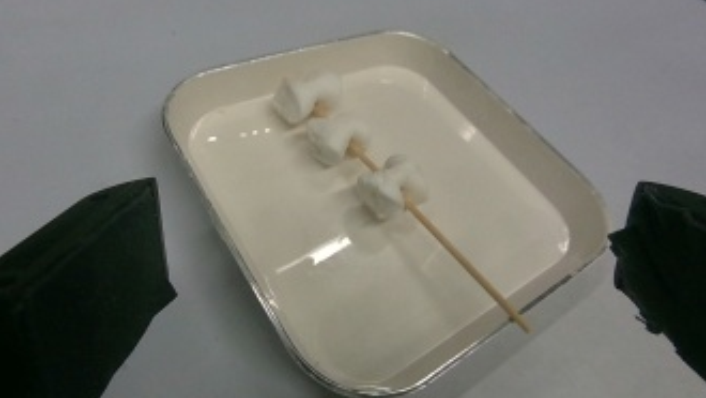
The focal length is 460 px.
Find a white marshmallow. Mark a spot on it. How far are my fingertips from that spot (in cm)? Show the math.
Where the fingertips would meet: pixel (388, 206), depth ≈ 11.2 cm
White marshmallow: pixel (319, 88), depth ≈ 21.3 cm
Ahead = object depth − fingertip depth = 21.3 − 11.2 = 10.1 cm
Right of the fingertips ≈ -2.2 cm
Down from the fingertips ≈ -4.8 cm
Straight-line distance = √(ahead² + right² + down²) = √(10.1² + (-2.2)² + (-4.8)²) = 11.4 cm
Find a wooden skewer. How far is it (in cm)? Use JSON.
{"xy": [354, 150], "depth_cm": 20.5}
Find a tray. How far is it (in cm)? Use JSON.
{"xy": [379, 311], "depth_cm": 16.4}
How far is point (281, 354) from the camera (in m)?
0.150
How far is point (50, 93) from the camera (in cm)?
19.8
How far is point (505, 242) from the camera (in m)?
0.195
